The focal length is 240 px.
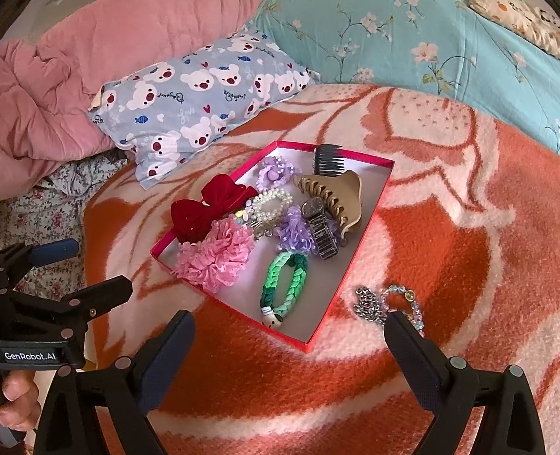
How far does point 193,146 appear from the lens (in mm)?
482

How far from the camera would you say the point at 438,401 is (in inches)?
1.95

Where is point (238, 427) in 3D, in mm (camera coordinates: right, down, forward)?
(-33, 147, 131)

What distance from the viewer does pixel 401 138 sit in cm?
38.7

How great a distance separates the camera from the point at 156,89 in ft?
1.32

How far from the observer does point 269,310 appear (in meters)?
0.19

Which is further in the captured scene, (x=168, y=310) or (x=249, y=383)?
(x=168, y=310)

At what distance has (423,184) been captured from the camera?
0.31 metres

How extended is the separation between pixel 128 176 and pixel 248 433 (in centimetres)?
59.6

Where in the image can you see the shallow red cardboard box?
(334,276)

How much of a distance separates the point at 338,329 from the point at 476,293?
0.15 meters

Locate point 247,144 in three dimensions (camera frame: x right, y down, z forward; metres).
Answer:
(-0.068, -0.174, 0.478)

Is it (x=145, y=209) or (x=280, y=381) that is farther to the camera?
(x=145, y=209)

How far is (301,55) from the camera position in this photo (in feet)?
1.89

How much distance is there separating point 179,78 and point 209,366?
53.0 cm

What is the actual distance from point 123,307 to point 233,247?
0.17 m

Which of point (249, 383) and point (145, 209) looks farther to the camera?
point (145, 209)

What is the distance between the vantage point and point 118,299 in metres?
0.12

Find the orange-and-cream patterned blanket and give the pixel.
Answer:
[459, 250]

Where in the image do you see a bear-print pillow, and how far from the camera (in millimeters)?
[196, 101], 441 millimeters
